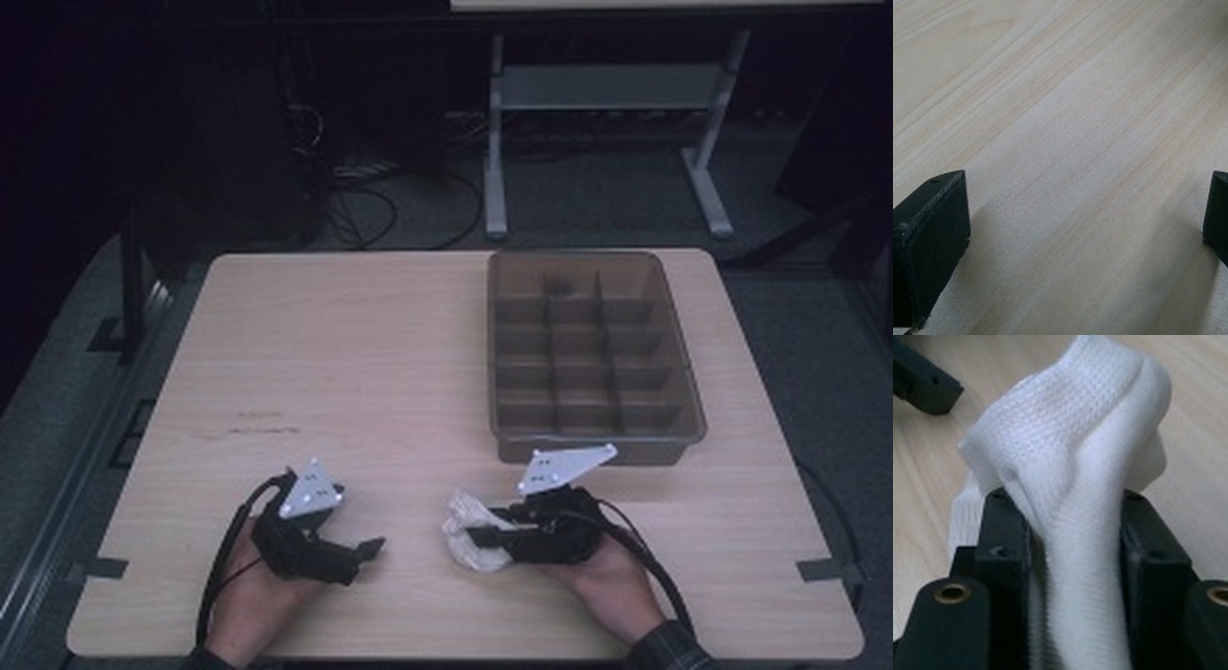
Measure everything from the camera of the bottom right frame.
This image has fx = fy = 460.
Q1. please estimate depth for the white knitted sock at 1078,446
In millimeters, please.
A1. roughly 92 millimeters

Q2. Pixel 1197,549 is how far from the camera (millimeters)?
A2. roughly 148 millimeters

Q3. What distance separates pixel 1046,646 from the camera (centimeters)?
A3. roughly 8.2 centimeters

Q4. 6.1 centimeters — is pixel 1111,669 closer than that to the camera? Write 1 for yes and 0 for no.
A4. 0

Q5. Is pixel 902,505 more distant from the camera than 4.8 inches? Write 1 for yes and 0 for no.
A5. 1

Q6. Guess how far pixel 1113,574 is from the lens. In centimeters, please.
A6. roughly 8.4 centimeters

